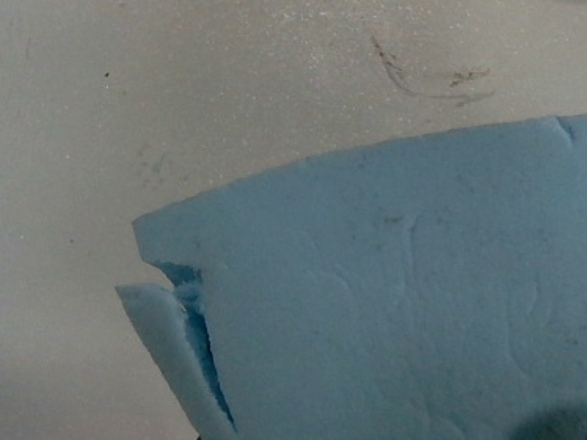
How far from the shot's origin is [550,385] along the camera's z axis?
0.062 meters

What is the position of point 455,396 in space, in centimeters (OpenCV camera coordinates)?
(1.7, 1.8, 6.4)

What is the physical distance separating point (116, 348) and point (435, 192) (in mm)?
143

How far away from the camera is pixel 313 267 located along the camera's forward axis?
0.218ft

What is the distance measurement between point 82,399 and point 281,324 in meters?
0.140

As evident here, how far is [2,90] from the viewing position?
0.201 m

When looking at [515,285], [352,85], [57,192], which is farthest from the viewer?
[57,192]

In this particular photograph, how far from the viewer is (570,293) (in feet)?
0.203

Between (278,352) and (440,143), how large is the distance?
2.8cm

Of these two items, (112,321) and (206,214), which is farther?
(112,321)

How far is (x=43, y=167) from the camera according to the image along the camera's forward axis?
197 millimetres

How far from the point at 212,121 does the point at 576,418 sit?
14.0cm

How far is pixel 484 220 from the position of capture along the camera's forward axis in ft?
0.208

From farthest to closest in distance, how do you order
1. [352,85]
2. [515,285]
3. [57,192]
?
[57,192], [352,85], [515,285]

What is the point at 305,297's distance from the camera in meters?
0.066

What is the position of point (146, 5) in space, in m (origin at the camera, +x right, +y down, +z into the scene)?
(-0.044, -0.065, 0.189)

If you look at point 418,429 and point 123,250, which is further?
point 123,250

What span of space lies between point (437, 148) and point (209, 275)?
1.10 inches

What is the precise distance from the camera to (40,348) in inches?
7.59

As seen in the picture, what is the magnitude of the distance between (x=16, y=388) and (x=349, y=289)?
0.161m

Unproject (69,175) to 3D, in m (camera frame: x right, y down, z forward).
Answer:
(-0.067, -0.014, 0.194)

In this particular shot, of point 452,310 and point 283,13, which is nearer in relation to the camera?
point 452,310

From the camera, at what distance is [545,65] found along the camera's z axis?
15.8cm
